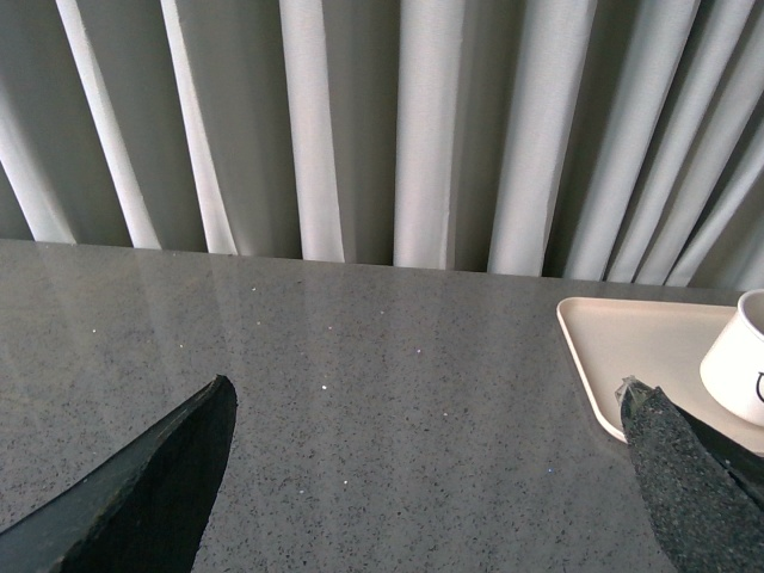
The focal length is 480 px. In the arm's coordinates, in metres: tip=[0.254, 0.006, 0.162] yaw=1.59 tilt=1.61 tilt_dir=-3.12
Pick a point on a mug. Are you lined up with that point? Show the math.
Mug: pixel (733, 363)
Where the gripper would land if lowered vertically: below the picture
Error right in the picture ≈ 0.291 m
Error up in the picture ≈ 0.238 m
Picture right, in the arm's axes = (cos(yaw), sin(yaw)) = (cos(1.59), sin(1.59)) = (-0.019, 1.000)
Picture up, in the arm's axes = (-sin(yaw), cos(yaw)) = (-1.000, -0.019)
Move = error right × picture right + error up × picture up = 0.291 × (-0.019, 1.000) + 0.238 × (-1.000, -0.019) = (-0.244, 0.286) m
New position = tip + move = (0.254, 0.006) + (-0.244, 0.286) = (0.010, 0.292) m
Distance to move = √((-0.244)² + 0.286²) = 0.376 m
Lined up (within 0.02 m)? 0.376 ≥ 0.02, so no
